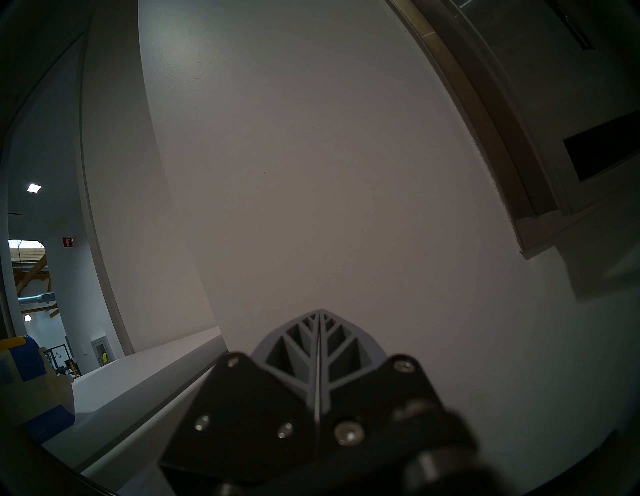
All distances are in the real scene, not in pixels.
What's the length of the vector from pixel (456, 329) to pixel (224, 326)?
8.2 in
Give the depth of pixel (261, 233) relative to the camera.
8.6 in
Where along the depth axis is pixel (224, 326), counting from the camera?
8.8 in
